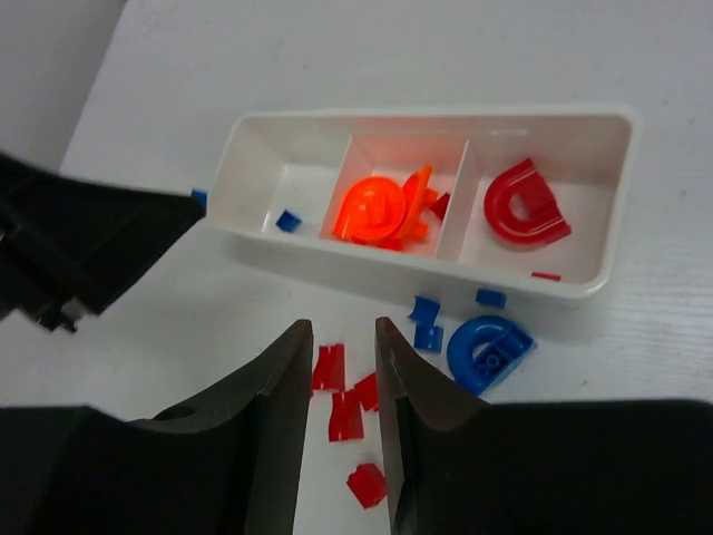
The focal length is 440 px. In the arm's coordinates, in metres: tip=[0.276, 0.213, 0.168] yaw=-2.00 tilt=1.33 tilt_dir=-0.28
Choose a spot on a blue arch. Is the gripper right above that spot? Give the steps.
Blue arch: pixel (487, 351)
Going straight down, the gripper lands at: (469, 385)
Gap right in the picture ≈ 0.018 m
Gap up in the picture ≈ 0.015 m
Picture right, in the arm's axes = (cos(yaw), sin(yaw)) = (cos(-2.00), sin(-2.00)) = (-0.416, -0.909)
Picture up, in the arm's axes = (-sin(yaw), cos(yaw)) = (0.909, -0.416)
Move = gap right × picture right + gap up × picture up = 0.018 × (-0.416, -0.909) + 0.015 × (0.909, -0.416) = (0.006, -0.023) m
Target = tip + move = (0.276, 0.213) + (0.006, -0.023) = (0.282, 0.190) m
Length of the move = √(0.006² + (-0.023)²) = 0.024 m
Lined up (within 0.02 m)? 0.024 ≥ 0.02, so no
